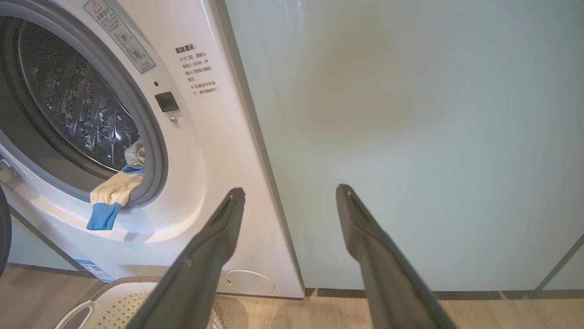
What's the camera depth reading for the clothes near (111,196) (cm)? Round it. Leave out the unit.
39
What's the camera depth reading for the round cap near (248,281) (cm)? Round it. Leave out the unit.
48
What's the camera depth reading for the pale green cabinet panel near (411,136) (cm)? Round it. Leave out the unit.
24
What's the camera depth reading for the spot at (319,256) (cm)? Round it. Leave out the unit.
39
